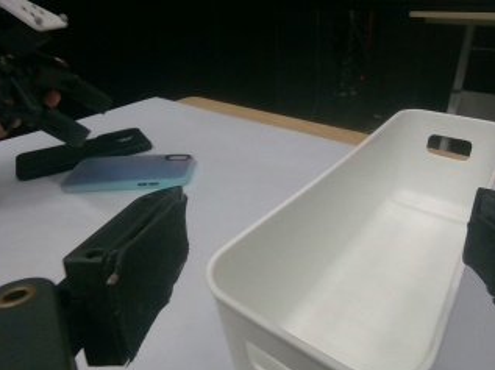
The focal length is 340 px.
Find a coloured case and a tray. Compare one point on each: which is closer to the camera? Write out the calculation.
Coloured case: pixel (128, 174), depth ≈ 40.9 cm
Tray: pixel (313, 188), depth ≈ 21.0 cm
Comparison: 21.0 < 40.9
Closer to the camera: tray
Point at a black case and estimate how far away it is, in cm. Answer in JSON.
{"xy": [86, 153], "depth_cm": 45.9}
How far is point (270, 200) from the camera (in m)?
0.370
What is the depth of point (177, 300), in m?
0.254
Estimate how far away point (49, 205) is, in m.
0.368
